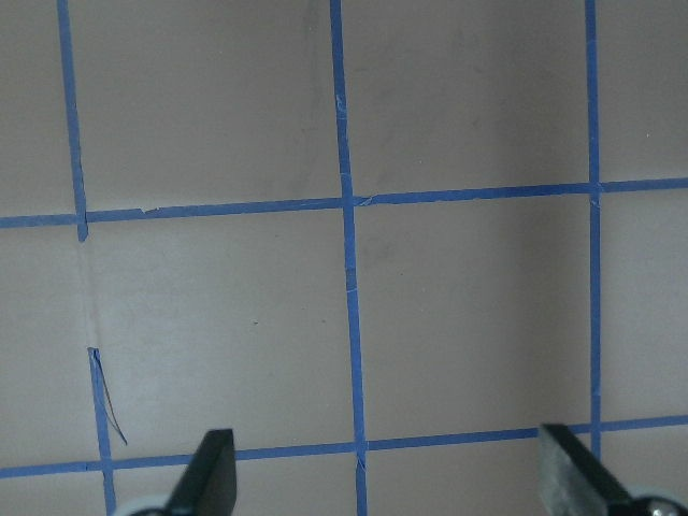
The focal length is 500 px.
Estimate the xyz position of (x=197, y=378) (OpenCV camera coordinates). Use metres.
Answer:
(-0.143, 0.116, 0.480)

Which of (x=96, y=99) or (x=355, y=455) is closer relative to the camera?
(x=96, y=99)

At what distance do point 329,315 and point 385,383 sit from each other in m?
0.087

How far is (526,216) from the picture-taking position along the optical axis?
480 mm

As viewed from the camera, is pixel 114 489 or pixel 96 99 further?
pixel 114 489

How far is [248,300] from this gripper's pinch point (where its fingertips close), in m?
0.332

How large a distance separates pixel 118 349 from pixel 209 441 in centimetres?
38.3

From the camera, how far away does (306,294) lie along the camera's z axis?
47.7cm

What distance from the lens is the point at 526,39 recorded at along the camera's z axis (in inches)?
18.25

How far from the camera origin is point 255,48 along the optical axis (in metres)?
0.453

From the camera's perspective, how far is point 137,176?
1.505 feet

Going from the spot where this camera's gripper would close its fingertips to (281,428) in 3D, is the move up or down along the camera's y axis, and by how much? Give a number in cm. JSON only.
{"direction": "down", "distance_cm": 10.9}

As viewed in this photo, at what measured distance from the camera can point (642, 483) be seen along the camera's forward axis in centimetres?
51.3

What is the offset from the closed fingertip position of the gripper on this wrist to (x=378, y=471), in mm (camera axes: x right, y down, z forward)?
(21, 155, 338)

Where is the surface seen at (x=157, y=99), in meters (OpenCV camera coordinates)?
(-0.171, -0.144, 0.453)

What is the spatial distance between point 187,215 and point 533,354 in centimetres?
36.0

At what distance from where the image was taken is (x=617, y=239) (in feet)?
1.596

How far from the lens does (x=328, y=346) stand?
48.3cm

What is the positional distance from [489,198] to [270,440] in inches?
12.45

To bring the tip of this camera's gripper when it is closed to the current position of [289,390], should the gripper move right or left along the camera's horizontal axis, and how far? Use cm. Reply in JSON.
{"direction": "left", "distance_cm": 6.7}

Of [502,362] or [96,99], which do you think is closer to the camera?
[96,99]

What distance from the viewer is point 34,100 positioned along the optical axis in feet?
1.468

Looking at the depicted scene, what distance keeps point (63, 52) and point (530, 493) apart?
0.615 m

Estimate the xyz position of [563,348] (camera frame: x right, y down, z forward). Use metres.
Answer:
(0.215, 0.090, 0.495)

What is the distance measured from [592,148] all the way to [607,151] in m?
0.015
